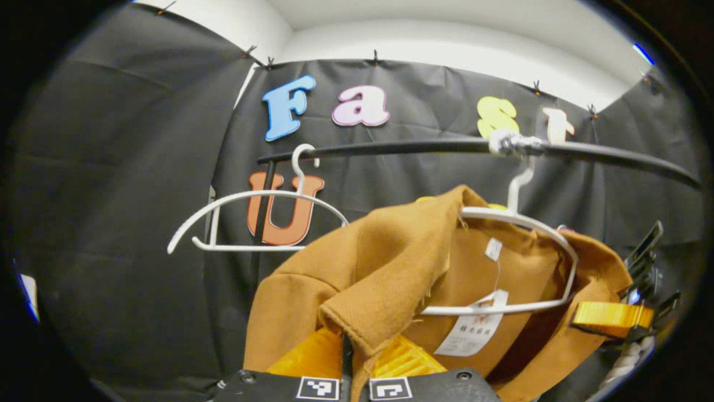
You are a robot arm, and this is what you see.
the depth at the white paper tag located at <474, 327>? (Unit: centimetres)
15 centimetres.
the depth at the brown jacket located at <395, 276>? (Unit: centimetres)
11 centimetres.
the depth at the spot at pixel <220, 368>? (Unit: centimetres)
69 centimetres.
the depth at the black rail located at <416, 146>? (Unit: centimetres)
23 centimetres.
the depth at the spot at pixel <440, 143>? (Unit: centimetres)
21 centimetres.
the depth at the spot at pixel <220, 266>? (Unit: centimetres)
79 centimetres.
